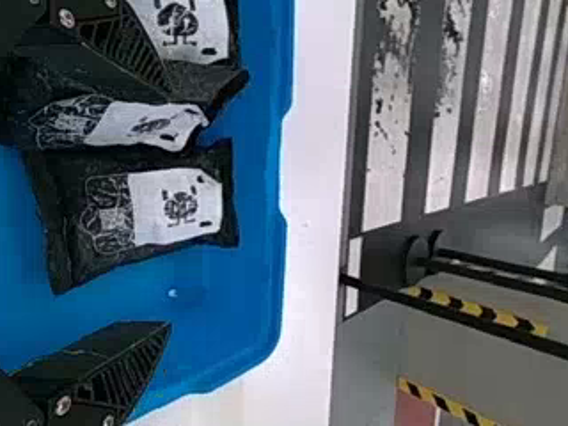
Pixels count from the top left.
distant one of the surface at (187, 212), the surface at (345, 384):
The surface at (345, 384)
camera depth of the surface at (474, 139):
290 cm
the surface at (457, 347) distance from lens:
221 cm
farther from camera (the surface at (126, 361) vs the surface at (386, 102)):
The surface at (386, 102)
the surface at (2, 270) z distance from camera:
25 cm
direct distance the surface at (345, 384)–the surface at (126, 361):
213 cm
